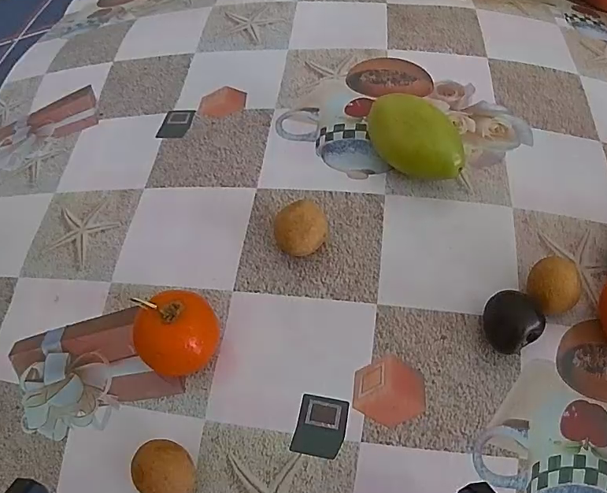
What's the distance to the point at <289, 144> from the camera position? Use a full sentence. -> The point at <289, 144> has a depth from the camera of 0.268 meters.
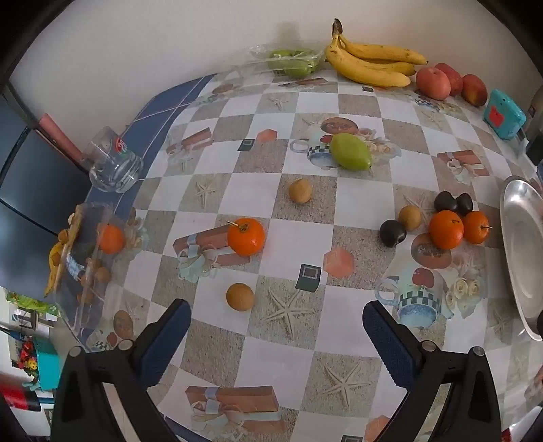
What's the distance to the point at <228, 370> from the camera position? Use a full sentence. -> The point at <228, 370> has a depth from the camera of 0.172 meters.
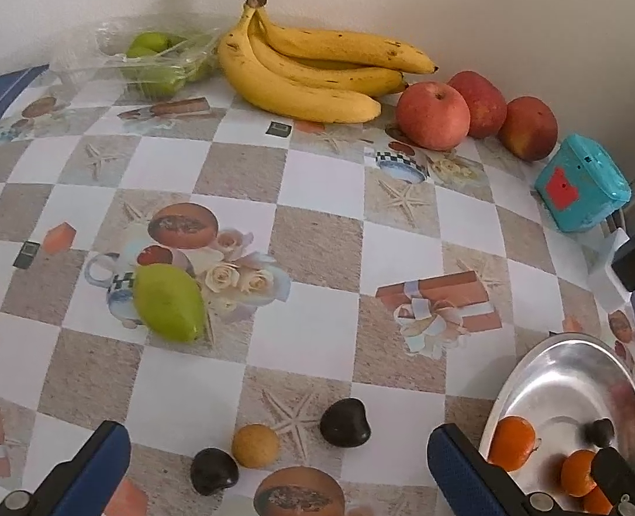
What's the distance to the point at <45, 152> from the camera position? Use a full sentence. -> The point at <45, 152> has a depth from the camera of 0.267 meters.
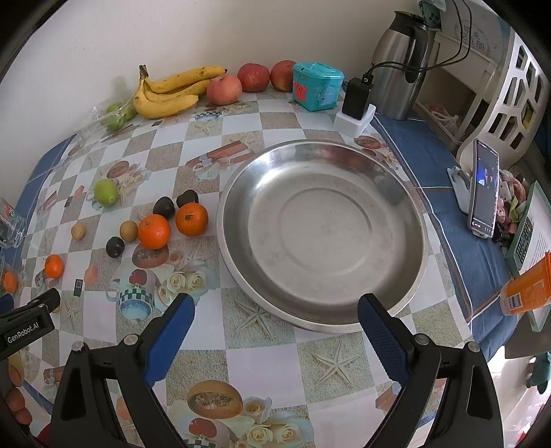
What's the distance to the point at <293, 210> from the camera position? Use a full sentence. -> The point at <293, 210> has a depth from the camera of 0.245 meters.
